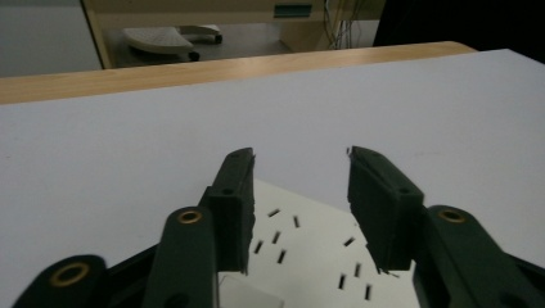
how far away is the point at [501, 208] from the point at [510, 114]
[cm] A rough figure will do.
Answer:
18 cm
Need depth of the point at [504, 176] from the camera. [cm] A rough figure will do.
Answer:
25 cm
how far away is the point at [501, 208] from the camera in this shot
[cm] A rough figure will do.
Answer:
22 cm
Depth of the point at [34, 64] from the viewer, in cm? A rough figure will do.
Answer:
107 cm
Which is nearer to the camera, would you say: the point at [351, 265] or the point at [510, 114]?
Answer:
the point at [351, 265]
What is the range offset of the point at [210, 73] behind the point at [113, 182], in cm? A rough figure will do.
Answer:
17 cm
how far is the point at [34, 64] from the point at [504, 176] in real life
[cm] A rough figure will do.
Answer:
145 cm
